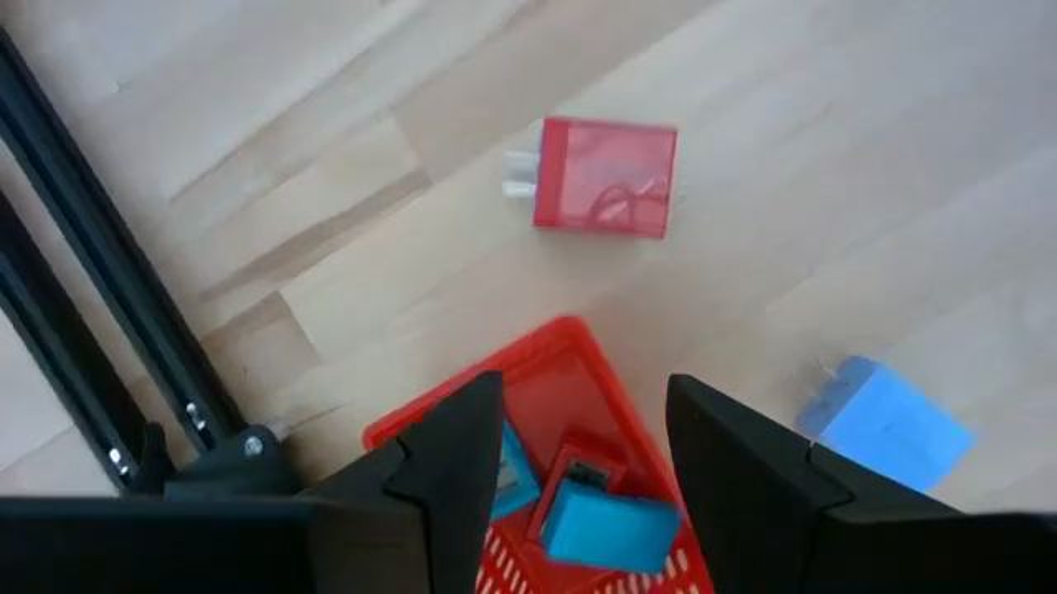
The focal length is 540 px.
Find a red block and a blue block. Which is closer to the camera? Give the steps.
Red block: pixel (606, 159), depth ≈ 21.9 cm
Blue block: pixel (871, 418), depth ≈ 24.2 cm
Comparison: 21.9 < 24.2
Answer: red block
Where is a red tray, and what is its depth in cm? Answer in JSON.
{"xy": [567, 403], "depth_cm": 28.1}
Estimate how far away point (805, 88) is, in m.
0.260
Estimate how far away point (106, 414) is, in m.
0.290
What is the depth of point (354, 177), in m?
0.286
